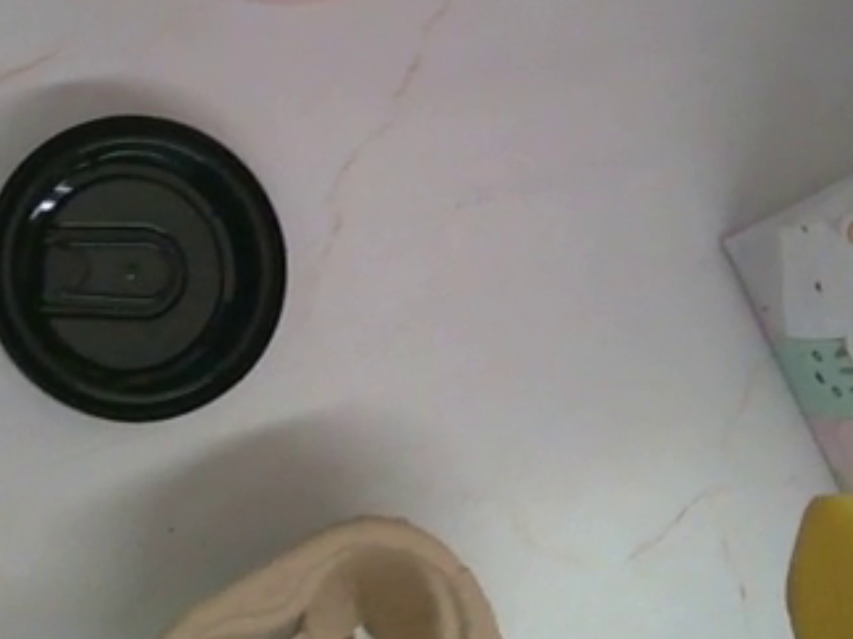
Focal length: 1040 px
Q1. Should someone behind the camera, looking the same way, grab the black lid with their left or right hand to avoid reaching across their body?
A1. left

Q2. With pixel x increasing to the right, is the black lid's x-coordinate minus the image centre's x positive or negative?
A2. negative

